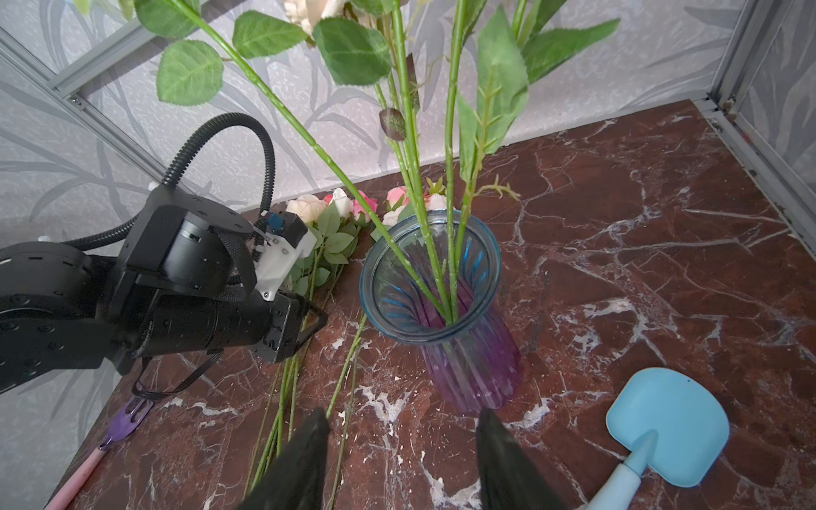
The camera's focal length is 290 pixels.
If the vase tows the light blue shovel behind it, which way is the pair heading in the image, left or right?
left

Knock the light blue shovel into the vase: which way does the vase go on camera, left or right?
left

